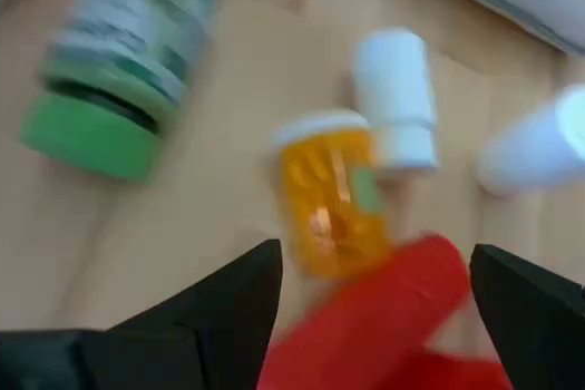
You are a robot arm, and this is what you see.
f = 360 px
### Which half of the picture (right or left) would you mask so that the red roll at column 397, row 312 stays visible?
Left

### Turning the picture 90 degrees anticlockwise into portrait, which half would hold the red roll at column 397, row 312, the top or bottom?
Top

